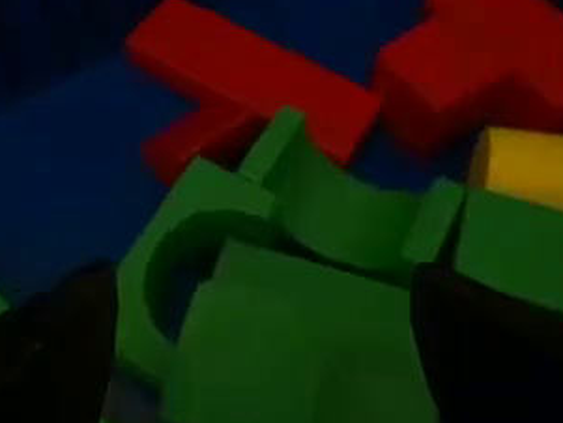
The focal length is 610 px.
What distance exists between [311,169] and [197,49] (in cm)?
6.1

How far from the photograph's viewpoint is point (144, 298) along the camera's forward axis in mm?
151

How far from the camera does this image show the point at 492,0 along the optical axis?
8.19 inches

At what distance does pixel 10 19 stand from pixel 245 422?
0.14 meters

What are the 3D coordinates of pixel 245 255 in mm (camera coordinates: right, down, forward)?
(-10, 12, 165)

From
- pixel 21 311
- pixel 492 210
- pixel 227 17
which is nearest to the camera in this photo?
pixel 21 311

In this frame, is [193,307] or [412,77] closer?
[193,307]

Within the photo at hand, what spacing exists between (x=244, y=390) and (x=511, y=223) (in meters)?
0.09

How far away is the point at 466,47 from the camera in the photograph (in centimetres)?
19.9

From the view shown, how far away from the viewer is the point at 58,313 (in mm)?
79

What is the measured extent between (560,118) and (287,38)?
0.10m

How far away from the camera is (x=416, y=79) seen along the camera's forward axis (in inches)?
7.63

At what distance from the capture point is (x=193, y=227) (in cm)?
16.8

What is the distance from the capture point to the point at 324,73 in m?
0.20

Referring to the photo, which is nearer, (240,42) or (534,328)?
(534,328)

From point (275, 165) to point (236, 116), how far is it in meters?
0.03

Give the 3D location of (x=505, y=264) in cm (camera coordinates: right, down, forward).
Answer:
(5.7, 1.3, 16.4)

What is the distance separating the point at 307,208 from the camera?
0.592 ft

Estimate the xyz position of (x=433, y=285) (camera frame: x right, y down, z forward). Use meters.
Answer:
(0.023, 0.011, 0.099)

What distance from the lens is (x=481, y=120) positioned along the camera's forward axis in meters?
0.21

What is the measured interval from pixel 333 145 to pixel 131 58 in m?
0.08

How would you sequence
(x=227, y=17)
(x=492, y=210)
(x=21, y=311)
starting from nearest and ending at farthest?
(x=21, y=311) → (x=492, y=210) → (x=227, y=17)

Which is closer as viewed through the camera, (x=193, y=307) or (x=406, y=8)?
(x=193, y=307)
